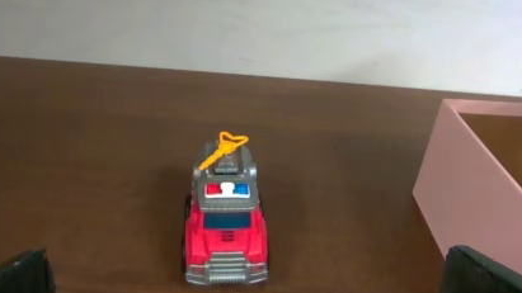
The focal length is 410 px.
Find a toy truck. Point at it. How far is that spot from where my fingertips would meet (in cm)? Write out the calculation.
Where the fingertips would meet: pixel (246, 271), depth ≈ 9.5 cm
Toy truck: pixel (225, 249), depth ≈ 27.8 cm
Ahead = object depth - fingertip depth = 27.8 - 9.5 = 18.3 cm
Right of the fingertips ≈ -1.6 cm
Down from the fingertips ≈ 5.0 cm
Total distance = √(ahead² + right² + down²) = √(18.3² + (-1.6)² + 5.0²) = 19.0 cm
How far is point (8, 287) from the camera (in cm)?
7.8
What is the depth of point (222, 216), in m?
0.277
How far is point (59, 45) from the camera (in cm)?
64.1
